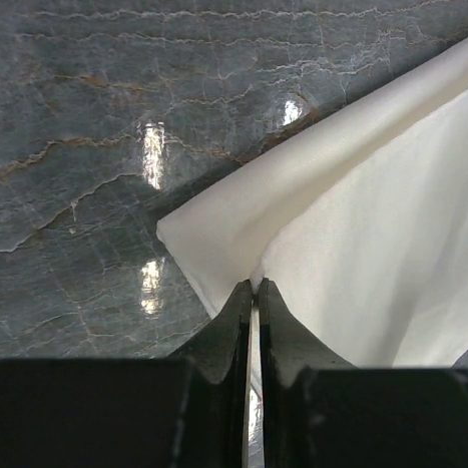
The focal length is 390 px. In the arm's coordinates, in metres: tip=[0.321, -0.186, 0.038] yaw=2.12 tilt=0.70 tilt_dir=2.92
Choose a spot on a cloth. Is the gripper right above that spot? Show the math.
Cloth: at (385, 219)
Where the gripper would land: (226, 265)
Gap right in the image ≈ 0.094 m
Gap up in the image ≈ 0.004 m
Image right, in the arm's axes = (cos(yaw), sin(yaw)) = (cos(2.12), sin(2.12)) = (-0.522, 0.853)
Image up, in the arm's axes = (-sin(yaw), cos(yaw)) = (-0.853, -0.522)
Move = gap right × image right + gap up × image up = 0.094 × (-0.522, 0.853) + 0.004 × (-0.853, -0.522) = (-0.052, 0.078) m
New position = tip + move = (0.321, -0.186) + (-0.052, 0.078) = (0.269, -0.108) m
Length of the move = √((-0.052)² + 0.078²) = 0.094 m
Lined up (within 0.02 m)? 0.094 ≥ 0.02, so no
